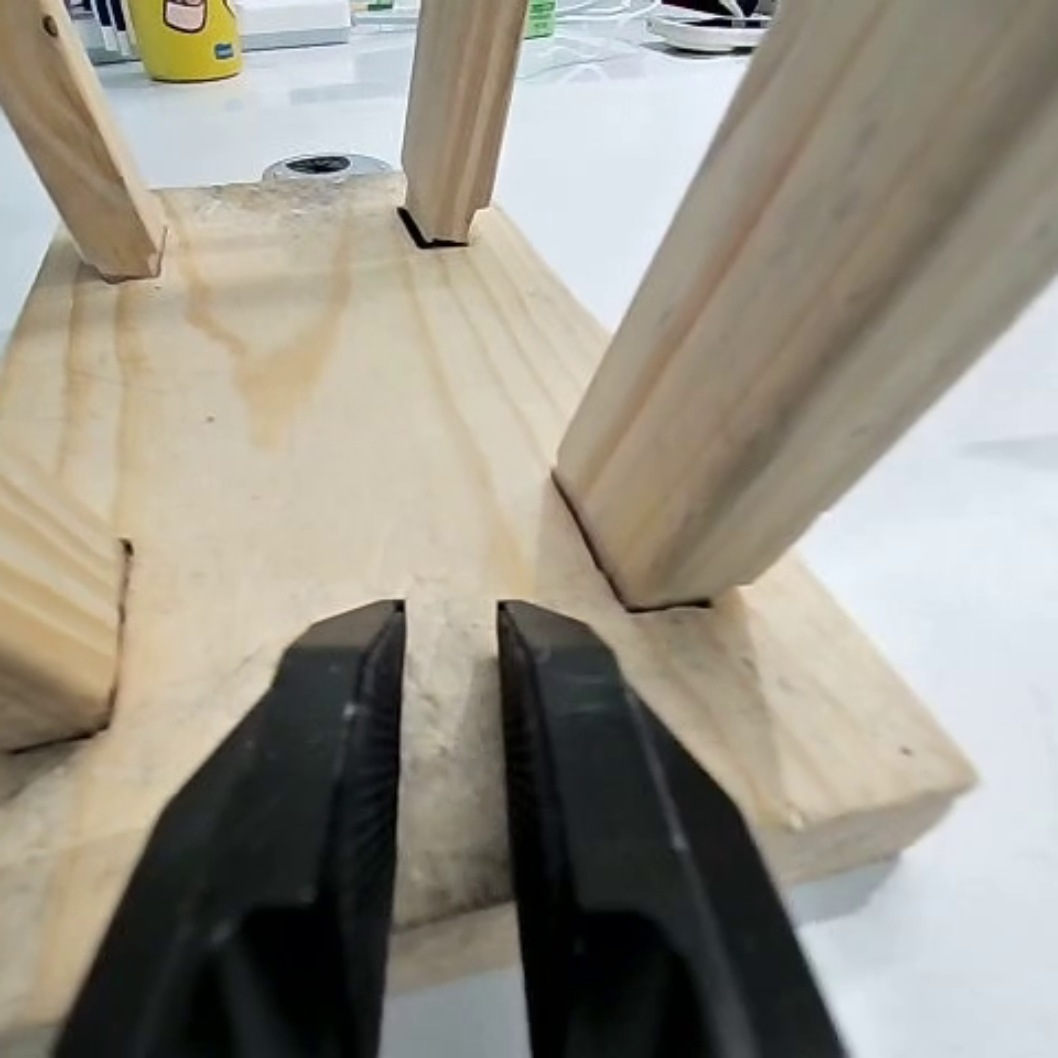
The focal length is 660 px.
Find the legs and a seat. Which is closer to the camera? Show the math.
Legs: pixel (825, 285), depth ≈ 7.2 cm
Seat: pixel (272, 373), depth ≈ 15.7 cm
Depths: 7.2 < 15.7
Answer: legs
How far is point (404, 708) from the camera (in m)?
0.096
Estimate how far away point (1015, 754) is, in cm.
11.2
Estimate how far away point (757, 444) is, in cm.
8.5
